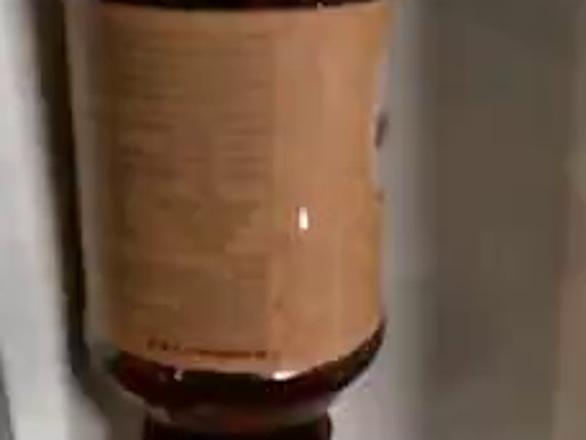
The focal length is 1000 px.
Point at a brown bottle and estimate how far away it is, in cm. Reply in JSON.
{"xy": [226, 19], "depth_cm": 11.4}
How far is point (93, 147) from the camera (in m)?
0.13
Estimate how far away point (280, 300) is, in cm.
12.8
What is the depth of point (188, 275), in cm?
12.7
